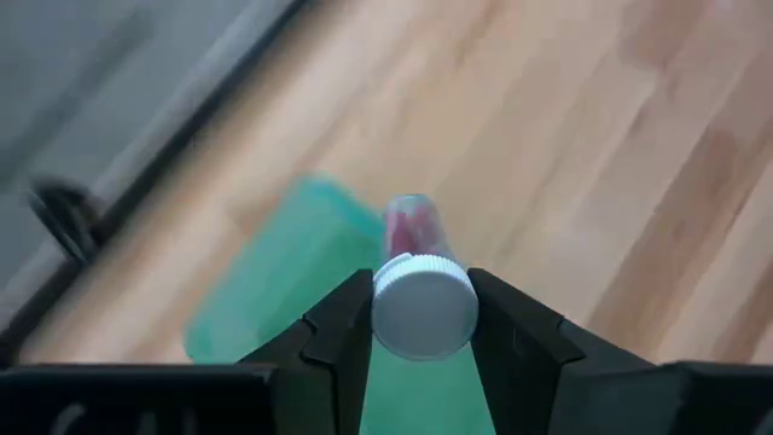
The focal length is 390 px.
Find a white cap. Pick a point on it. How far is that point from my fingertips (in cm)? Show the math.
Where the fingertips would meet: pixel (425, 289), depth ≈ 11.0 cm
White cap: pixel (425, 300), depth ≈ 9.0 cm
Ahead = object depth - fingertip depth = 9.0 - 11.0 = -2.0 cm
Right of the fingertips ≈ -0.2 cm
Down from the fingertips ≈ -0.1 cm
Straight-line distance = sqrt(ahead^2 + right^2 + down^2) = sqrt((-2.0)^2 + (-0.2)^2 + (-0.1)^2) = 2.0 cm
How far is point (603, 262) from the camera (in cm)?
26.7
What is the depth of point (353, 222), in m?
0.296
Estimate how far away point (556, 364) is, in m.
0.061
